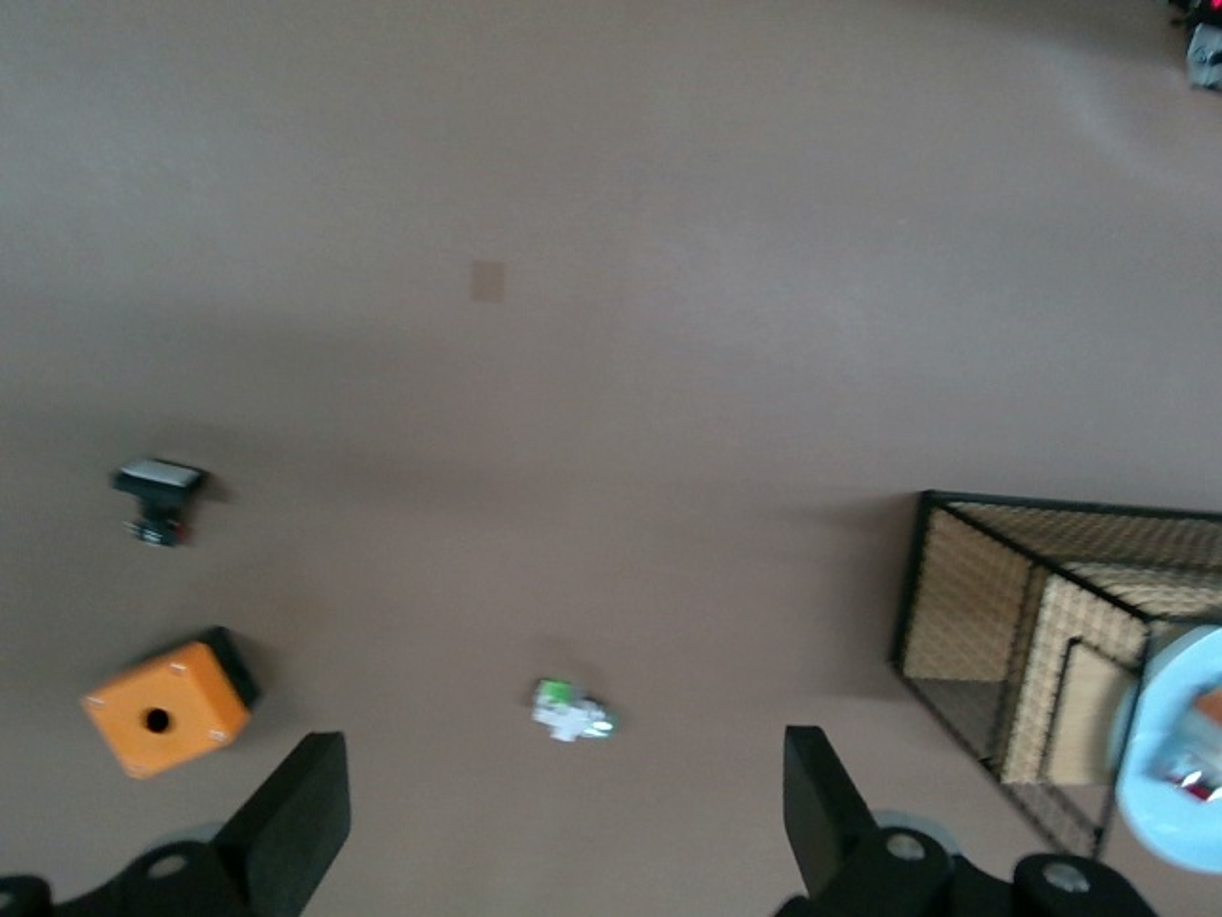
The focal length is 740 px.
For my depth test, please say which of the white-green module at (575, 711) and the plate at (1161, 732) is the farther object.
The white-green module.
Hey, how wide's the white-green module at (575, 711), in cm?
Approximately 4.2 cm.
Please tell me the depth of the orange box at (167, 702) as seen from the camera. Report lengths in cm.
Approximately 53.2 cm.
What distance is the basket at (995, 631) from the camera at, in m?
Approximately 0.521 m.
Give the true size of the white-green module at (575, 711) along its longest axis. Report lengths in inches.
Approximately 2.6 in.
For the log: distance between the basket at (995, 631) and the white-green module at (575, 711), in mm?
Approximately 319 mm.
